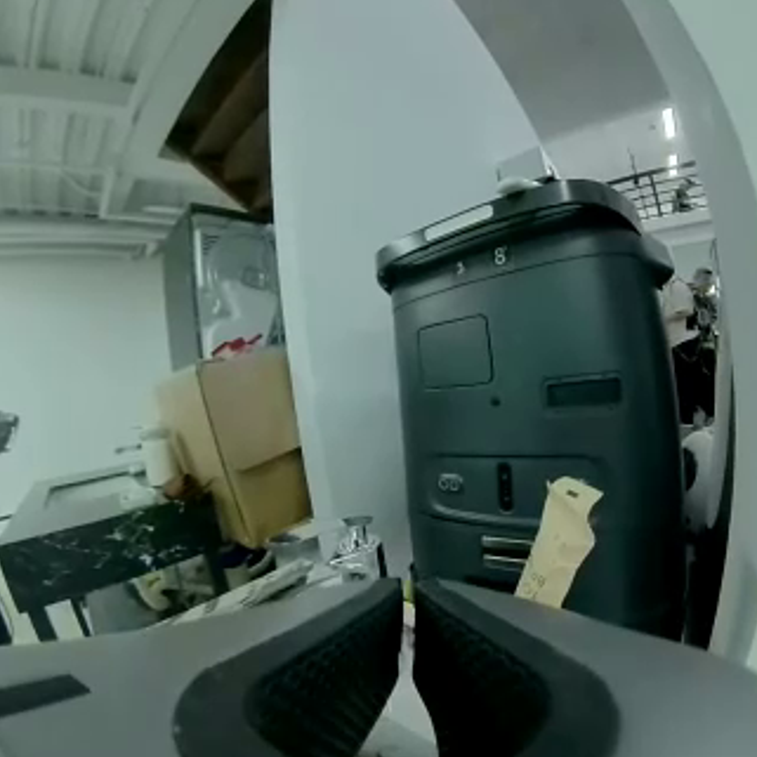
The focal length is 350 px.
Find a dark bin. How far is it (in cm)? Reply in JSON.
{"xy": [541, 404], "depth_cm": 56.0}
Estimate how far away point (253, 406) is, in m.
0.790
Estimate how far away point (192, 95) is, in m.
1.397
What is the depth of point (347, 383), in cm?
87.4
